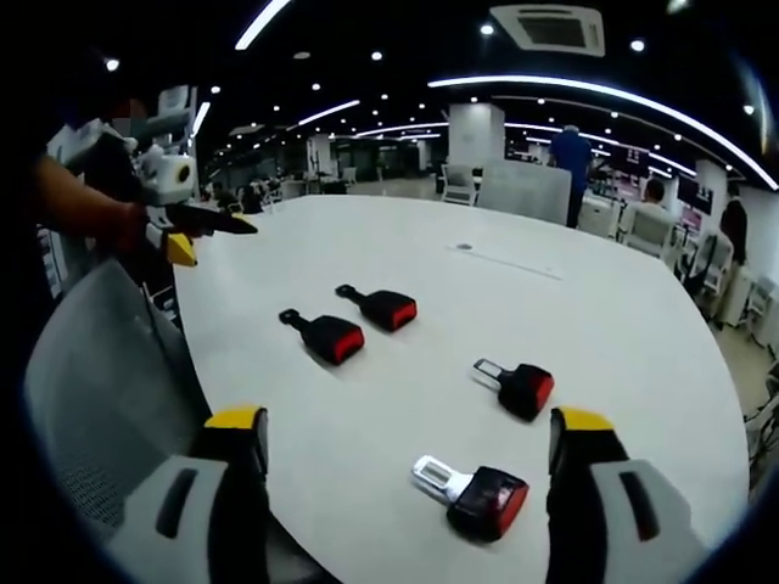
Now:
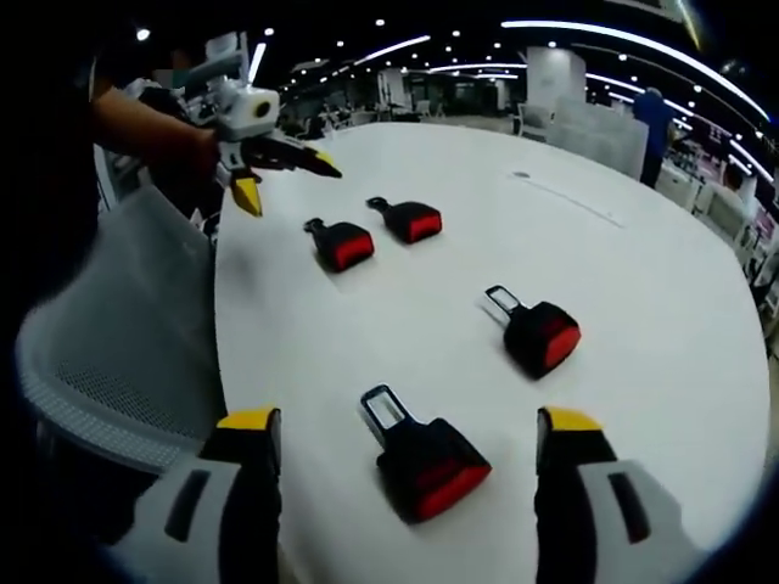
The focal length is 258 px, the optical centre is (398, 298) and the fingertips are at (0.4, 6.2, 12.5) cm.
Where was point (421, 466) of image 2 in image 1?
[488, 501]
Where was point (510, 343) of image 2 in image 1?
[504, 401]
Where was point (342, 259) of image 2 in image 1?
[339, 354]
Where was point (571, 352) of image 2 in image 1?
[549, 395]
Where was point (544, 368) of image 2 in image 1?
[535, 412]
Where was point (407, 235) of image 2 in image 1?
[389, 324]
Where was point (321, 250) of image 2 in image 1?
[310, 343]
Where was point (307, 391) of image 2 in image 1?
[356, 479]
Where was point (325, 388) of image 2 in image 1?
[372, 475]
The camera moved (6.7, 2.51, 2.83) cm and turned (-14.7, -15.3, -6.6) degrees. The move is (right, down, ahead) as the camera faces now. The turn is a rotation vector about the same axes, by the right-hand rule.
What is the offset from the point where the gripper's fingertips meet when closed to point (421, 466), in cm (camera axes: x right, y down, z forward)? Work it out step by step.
Same point in image 1: (488, 501)
Lens distortion: too large to triangulate
Estimated depth ≈ 10.4 cm
Right of the camera ≈ 1.1 cm
Down from the camera ≈ 8.1 cm
From the fingertips = (right, down, depth) - fingertips = (1.1, 8.1, 10.4) - (0.4, 6.2, 12.5) = (0.7, 1.9, -2.1) cm
Would the fingertips close on that exact spot? no
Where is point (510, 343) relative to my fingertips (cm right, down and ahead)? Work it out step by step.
Same point in image 1: (504, 401)
Lens distortion: too large to triangulate
Estimated depth ≈ 17.0 cm
Right of the camera ≈ 8.1 cm
Down from the camera ≈ 3.2 cm
From the fingertips = (right, down, depth) - fingertips = (8.1, 3.2, 17.0) - (0.4, 6.2, 12.5) = (7.7, -3.0, 4.5) cm
Would the fingertips close on that exact spot? no
